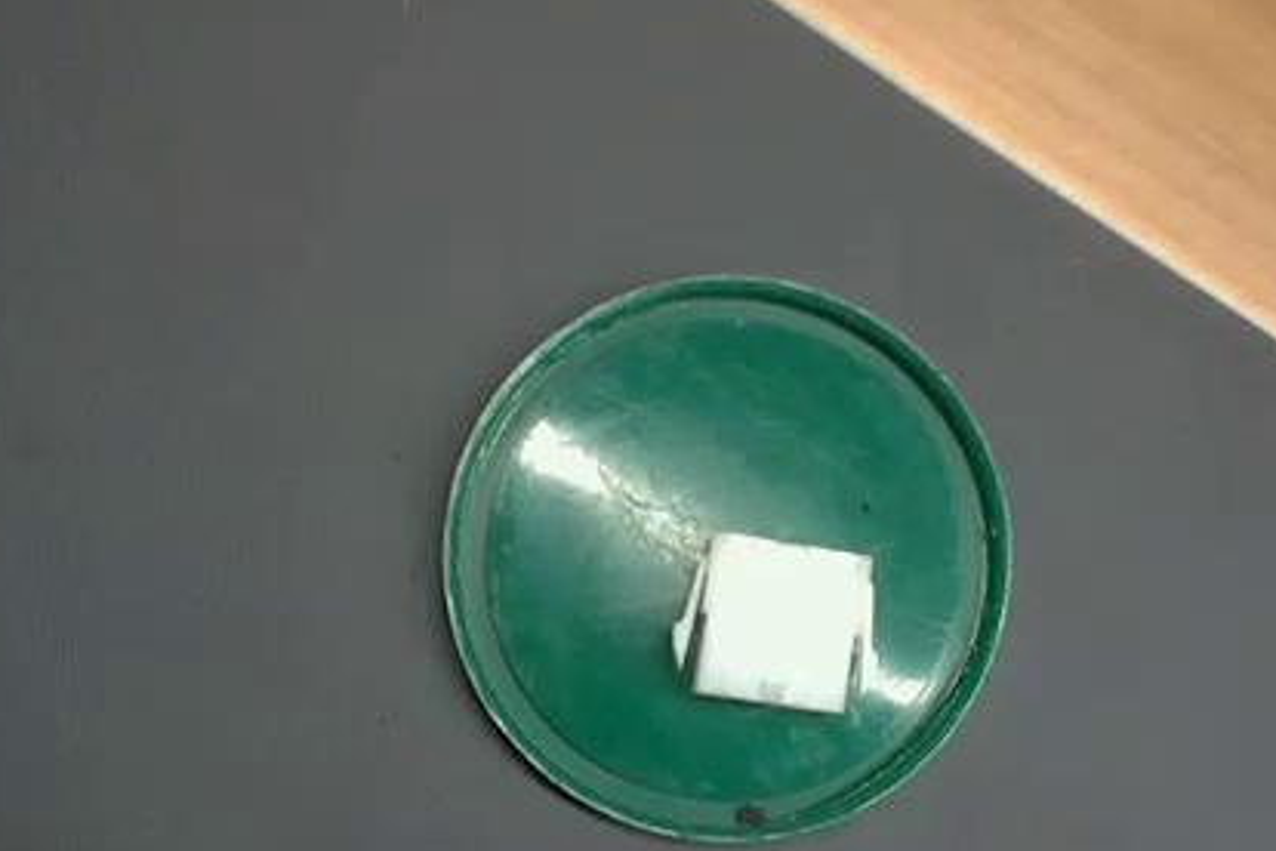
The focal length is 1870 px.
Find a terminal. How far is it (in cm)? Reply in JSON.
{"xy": [772, 621], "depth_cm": 28.3}
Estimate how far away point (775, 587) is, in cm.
28.3
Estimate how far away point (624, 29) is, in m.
0.306
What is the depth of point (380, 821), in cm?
28.3
